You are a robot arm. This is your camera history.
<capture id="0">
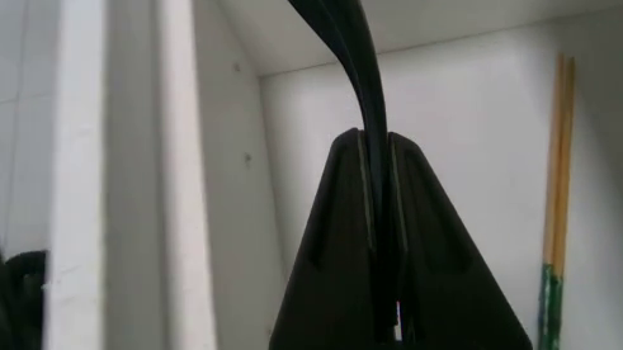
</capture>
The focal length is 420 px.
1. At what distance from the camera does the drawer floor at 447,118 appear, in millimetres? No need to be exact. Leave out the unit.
318
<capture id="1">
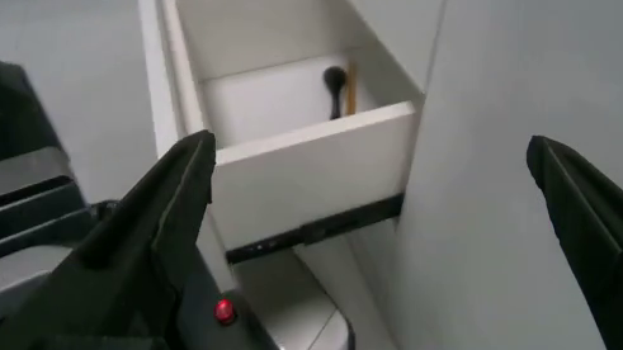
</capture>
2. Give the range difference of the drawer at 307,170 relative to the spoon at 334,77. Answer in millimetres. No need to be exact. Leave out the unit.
-192
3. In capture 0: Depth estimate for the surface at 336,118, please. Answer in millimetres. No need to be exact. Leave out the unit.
319
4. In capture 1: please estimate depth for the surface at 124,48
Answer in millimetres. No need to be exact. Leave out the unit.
1405
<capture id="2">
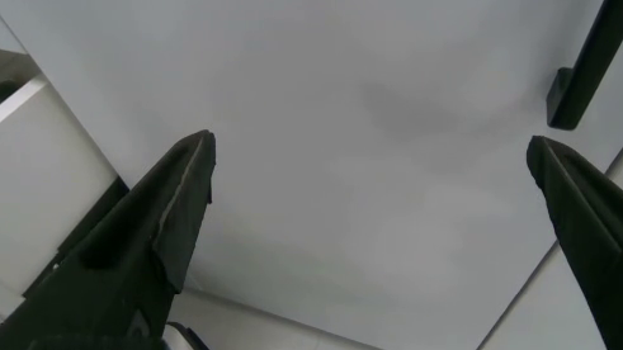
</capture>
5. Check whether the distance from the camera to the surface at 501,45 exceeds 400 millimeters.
no
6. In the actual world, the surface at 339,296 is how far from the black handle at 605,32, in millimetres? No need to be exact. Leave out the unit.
402
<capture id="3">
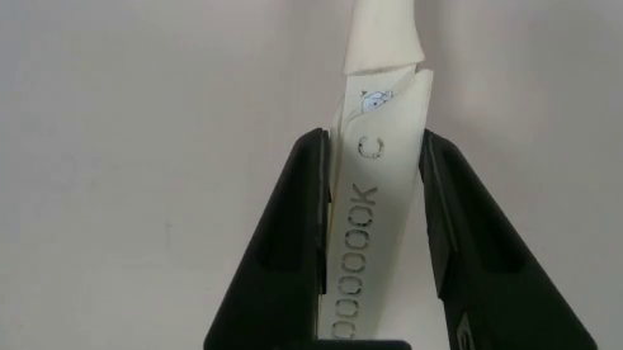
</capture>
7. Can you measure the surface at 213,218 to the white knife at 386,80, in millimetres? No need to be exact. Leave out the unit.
115
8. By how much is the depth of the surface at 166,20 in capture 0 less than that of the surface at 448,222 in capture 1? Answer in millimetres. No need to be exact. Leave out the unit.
173
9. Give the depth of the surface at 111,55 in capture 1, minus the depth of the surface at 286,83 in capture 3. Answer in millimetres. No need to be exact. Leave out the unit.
1203
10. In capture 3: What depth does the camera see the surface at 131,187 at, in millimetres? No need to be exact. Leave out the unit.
199
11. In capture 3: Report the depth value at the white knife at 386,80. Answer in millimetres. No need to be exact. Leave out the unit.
116
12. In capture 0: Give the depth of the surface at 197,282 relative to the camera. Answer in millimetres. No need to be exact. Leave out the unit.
168
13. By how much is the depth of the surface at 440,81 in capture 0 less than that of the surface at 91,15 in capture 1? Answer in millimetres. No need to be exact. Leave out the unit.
1211
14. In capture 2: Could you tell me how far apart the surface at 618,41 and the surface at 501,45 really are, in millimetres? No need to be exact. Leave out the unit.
51
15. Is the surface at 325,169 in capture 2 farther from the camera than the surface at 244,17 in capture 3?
yes
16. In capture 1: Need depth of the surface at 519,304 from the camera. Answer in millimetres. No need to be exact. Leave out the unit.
306
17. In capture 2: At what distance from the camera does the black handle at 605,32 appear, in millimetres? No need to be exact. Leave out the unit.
140
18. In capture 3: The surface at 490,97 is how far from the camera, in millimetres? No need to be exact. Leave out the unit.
185
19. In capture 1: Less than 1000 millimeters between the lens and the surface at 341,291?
yes
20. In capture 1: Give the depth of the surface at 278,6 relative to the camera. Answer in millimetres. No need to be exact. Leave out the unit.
592
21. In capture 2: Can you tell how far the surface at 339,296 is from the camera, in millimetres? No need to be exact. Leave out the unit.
486
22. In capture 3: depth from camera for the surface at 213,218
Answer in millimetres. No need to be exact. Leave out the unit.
198
